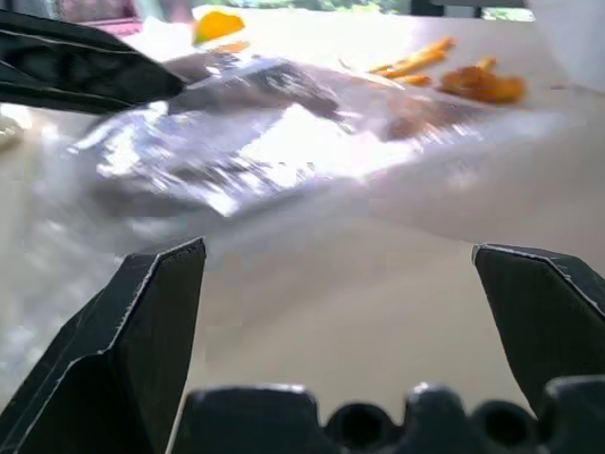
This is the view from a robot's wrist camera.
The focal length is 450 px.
<question>Tell me how far it is between point x=101, y=53 and point x=132, y=302. Answer in m. Digits only.</question>
<answer>0.109</answer>
<question>Is point x=135, y=430 in excess of 0.1 metres from the lens?</question>
<answer>nope</answer>
<question>Please report the distance between the lens and point x=194, y=253. Answer in m. Digits only.</question>
<answer>0.094</answer>
<question>Measure how much further back point x=364, y=61 is relative to point x=101, y=53. Answer in m. Digits only.</question>
<answer>0.294</answer>
<question>Camera distance of point x=132, y=302 (m)? Digits only.</question>
<answer>0.065</answer>
<question>Looking at this photo, would you say point x=339, y=57 is nearer to the camera than point x=279, y=226?</question>
<answer>nope</answer>
